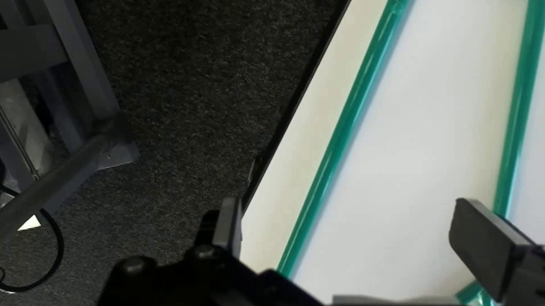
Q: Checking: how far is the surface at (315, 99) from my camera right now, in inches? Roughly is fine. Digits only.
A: 8
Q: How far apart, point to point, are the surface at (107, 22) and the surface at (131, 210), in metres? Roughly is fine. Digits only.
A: 0.51
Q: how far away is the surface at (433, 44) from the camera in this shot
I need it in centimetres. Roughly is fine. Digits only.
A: 18
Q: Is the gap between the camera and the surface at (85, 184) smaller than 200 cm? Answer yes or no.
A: yes
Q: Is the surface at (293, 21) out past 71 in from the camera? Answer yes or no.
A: no
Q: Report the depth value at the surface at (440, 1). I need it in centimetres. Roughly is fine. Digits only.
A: 17
